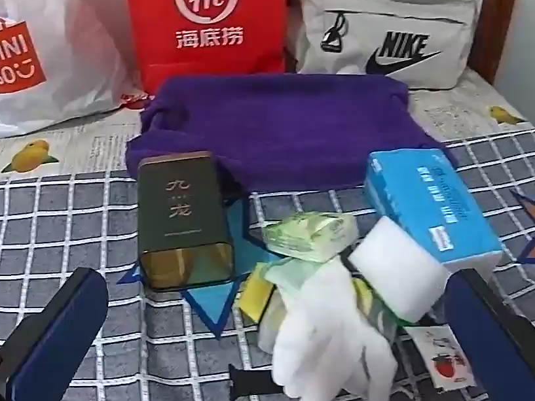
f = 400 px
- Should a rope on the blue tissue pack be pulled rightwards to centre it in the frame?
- No.
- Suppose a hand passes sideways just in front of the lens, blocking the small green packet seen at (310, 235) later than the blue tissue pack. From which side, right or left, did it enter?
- Right.
